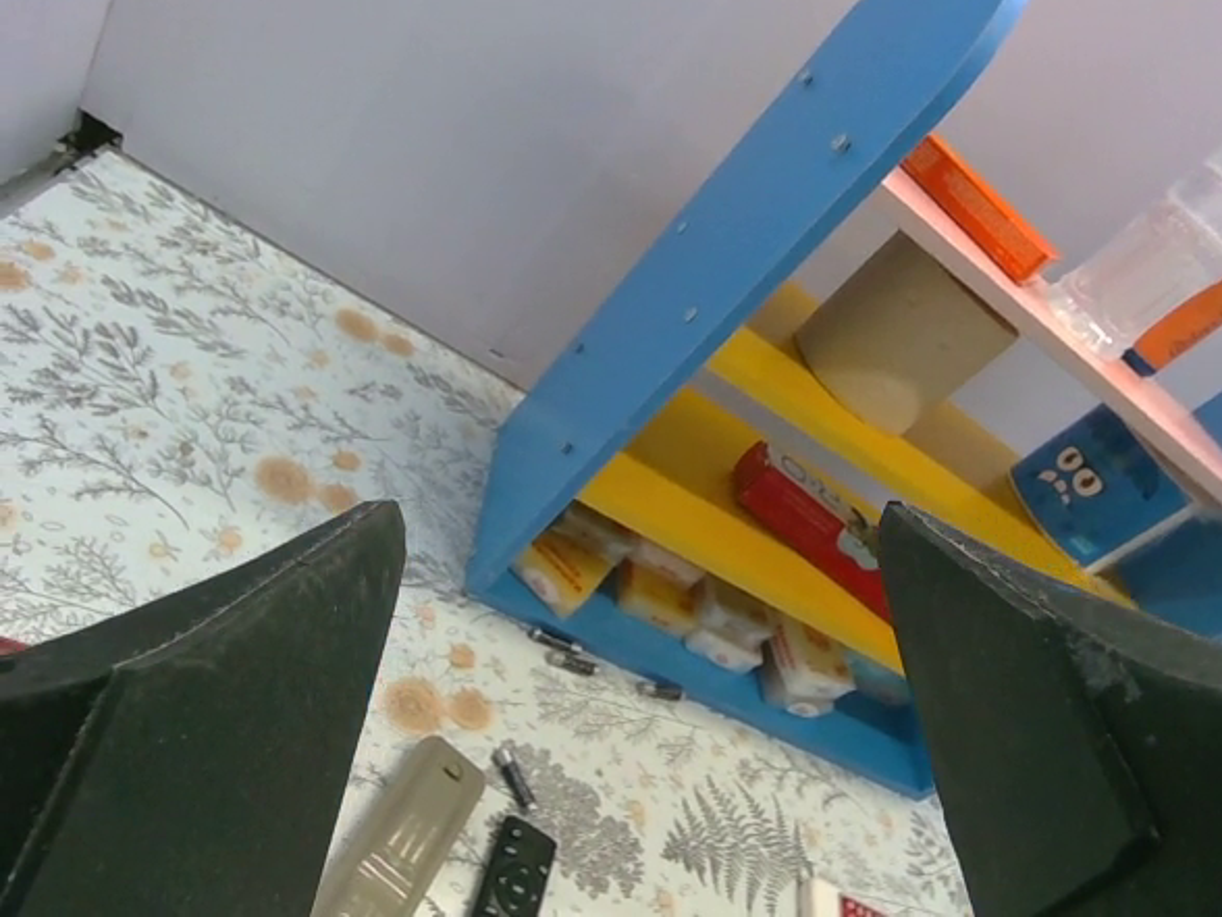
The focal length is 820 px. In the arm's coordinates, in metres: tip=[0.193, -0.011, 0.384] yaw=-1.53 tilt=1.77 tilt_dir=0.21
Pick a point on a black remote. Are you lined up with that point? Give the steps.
Black remote: pixel (514, 876)
Spot straight below the gripper: below the image
Gap right in the image ≈ 0.180 m
Gap up in the image ≈ 0.122 m
Image right, in the arm's axes = (cos(yaw), sin(yaw)) = (cos(-1.53), sin(-1.53)) = (0.041, -0.999)
Image up, in the arm's axes = (-sin(yaw), cos(yaw)) = (0.999, 0.041)
Move = gap right × image right + gap up × image up = 0.180 × (0.041, -0.999) + 0.122 × (0.999, 0.041) = (0.129, -0.175) m
New position = tip + move = (0.193, -0.011) + (0.129, -0.175) = (0.322, -0.186) m
Length of the move = √(0.129² + (-0.175)²) = 0.217 m
Lined up (within 0.02 m)? 0.217 ≥ 0.02, so no
